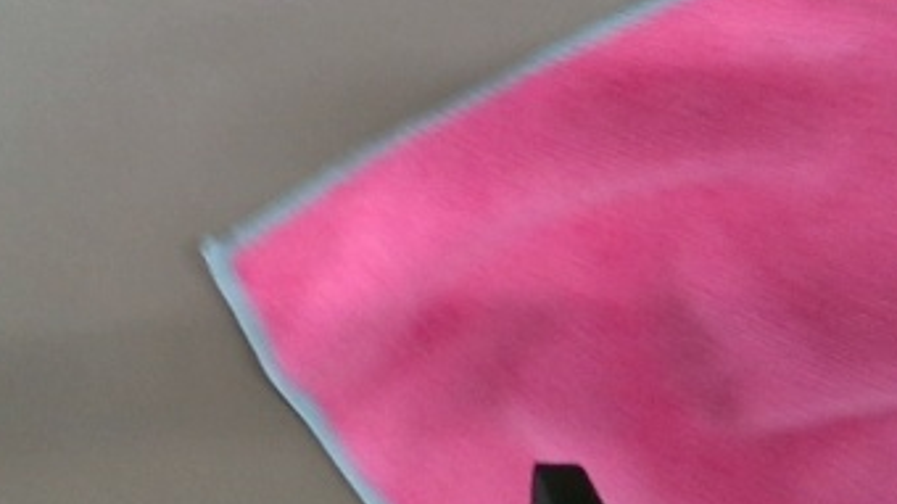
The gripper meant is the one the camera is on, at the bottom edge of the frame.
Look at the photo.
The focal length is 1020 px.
**What's the horizontal offset of the pink towel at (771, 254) from the tool tip in this view?**
0.140 meters to the right

**For the gripper to line up with the pink towel, what vertical move in the end effector's frame is needed?**
0.007 meters up

**What is the depth value of the pink towel?**
Approx. 0.281 meters

